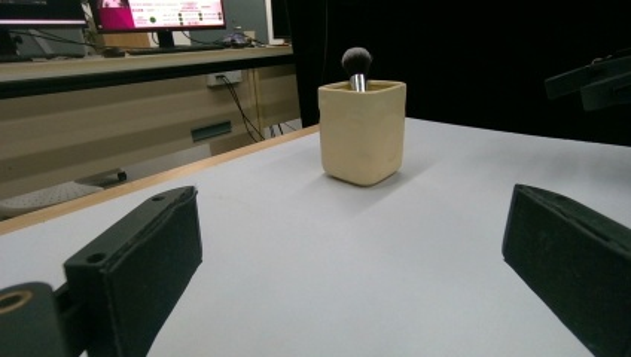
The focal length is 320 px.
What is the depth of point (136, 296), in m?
0.065
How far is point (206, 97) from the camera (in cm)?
149.4
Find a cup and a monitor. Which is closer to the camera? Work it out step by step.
Cup: at (362, 131), depth ≈ 34.5 cm
Monitor: at (159, 14), depth ≈ 156.4 cm
Comparison: 34.5 < 156.4
Closer to the camera: cup
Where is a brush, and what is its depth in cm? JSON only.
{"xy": [356, 67], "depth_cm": 39.7}
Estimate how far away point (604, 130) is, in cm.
76.4
